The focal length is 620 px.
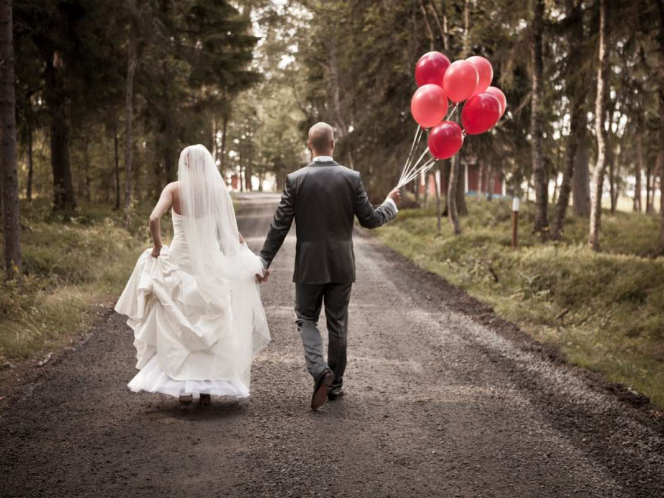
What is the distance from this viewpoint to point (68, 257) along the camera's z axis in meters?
12.0

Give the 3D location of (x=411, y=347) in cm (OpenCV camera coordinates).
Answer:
(91, 112, 712)

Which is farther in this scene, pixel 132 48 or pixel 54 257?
pixel 132 48

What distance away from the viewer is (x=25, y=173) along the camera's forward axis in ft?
97.2

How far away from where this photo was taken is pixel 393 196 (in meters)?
5.57

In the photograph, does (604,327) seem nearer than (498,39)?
Yes

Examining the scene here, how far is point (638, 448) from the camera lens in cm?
437

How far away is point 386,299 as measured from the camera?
1008cm

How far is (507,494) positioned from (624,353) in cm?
405

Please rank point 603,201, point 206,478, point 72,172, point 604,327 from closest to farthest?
point 206,478
point 604,327
point 72,172
point 603,201

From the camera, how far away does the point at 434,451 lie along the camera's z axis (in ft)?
14.1

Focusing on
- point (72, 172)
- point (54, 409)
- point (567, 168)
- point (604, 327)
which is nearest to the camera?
point (54, 409)

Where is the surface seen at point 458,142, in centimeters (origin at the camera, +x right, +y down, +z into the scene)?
(138, -115, 676)

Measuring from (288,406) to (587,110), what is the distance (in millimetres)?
12629

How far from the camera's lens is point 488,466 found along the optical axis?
159 inches

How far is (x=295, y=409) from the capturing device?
5.11 metres

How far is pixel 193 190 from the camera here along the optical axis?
5.38m

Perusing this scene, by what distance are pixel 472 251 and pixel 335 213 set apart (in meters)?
9.57

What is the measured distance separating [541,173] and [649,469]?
11.9 meters

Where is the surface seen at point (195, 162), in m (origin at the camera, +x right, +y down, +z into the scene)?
(-1.19, -0.76, 5.36)

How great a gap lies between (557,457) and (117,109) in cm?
1973

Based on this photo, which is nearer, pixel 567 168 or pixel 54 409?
pixel 54 409

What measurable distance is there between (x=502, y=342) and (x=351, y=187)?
3.24 m
